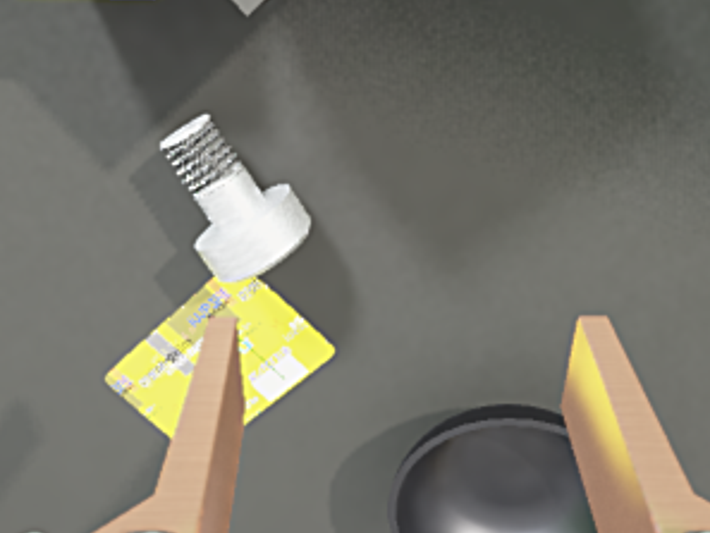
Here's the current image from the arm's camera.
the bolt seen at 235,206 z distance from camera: 26 cm
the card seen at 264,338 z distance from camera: 31 cm
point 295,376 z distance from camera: 32 cm
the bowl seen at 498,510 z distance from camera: 33 cm
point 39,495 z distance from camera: 37 cm
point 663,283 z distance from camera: 28 cm
